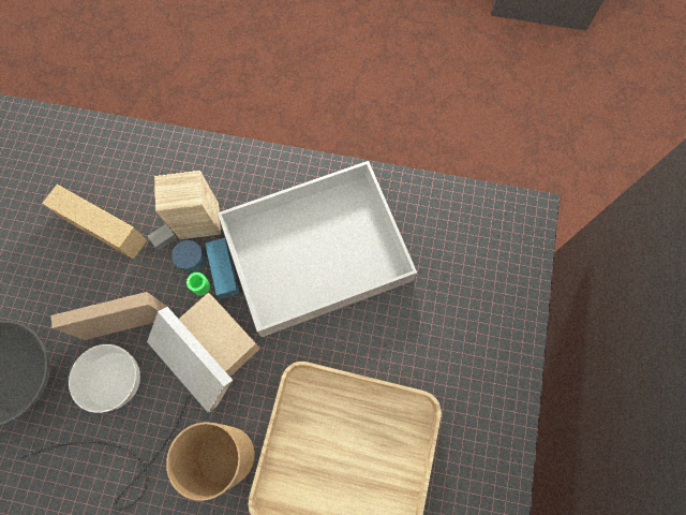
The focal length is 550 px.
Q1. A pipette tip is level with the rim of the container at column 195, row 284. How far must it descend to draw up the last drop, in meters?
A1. 0.032 m

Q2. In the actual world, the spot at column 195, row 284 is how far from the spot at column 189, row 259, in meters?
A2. 0.046 m

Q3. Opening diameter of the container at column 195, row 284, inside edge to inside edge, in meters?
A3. 0.024 m

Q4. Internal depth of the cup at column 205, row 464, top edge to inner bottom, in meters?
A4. 0.144 m

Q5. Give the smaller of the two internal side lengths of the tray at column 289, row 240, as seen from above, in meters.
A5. 0.209 m

